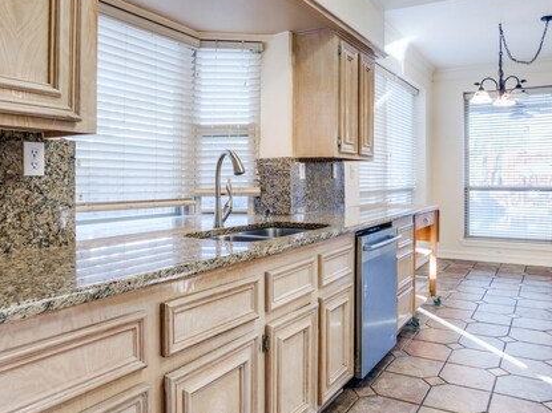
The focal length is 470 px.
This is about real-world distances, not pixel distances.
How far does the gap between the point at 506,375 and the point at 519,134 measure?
400 centimetres

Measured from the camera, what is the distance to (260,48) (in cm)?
301

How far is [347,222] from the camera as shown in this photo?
2.43m

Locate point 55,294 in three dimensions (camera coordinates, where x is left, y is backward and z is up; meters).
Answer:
(0.44, -0.98, -0.17)

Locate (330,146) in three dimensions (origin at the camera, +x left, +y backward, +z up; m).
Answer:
(-0.34, -2.93, 0.38)

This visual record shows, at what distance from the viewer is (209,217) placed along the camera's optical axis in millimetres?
2809

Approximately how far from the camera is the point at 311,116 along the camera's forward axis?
2.98 metres

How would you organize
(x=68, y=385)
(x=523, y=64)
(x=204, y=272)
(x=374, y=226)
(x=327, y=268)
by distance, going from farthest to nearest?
(x=523, y=64) → (x=374, y=226) → (x=327, y=268) → (x=204, y=272) → (x=68, y=385)

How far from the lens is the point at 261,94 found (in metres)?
3.07

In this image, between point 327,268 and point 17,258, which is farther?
point 327,268

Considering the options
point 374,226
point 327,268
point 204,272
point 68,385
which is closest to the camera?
point 68,385

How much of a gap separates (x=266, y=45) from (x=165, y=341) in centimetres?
227

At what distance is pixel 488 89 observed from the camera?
18.9ft

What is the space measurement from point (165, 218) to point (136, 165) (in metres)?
0.33

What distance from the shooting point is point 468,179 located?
606 cm

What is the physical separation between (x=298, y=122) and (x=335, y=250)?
114 cm

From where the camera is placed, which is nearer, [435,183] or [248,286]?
[248,286]

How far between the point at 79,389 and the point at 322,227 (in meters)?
1.40

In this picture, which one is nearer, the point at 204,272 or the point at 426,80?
the point at 204,272

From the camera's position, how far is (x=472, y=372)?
2663 mm

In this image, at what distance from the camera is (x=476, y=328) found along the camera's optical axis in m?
3.39

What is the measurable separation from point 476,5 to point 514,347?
2681 millimetres

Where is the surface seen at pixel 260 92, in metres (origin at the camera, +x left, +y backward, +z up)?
(0.10, -3.07, 0.75)
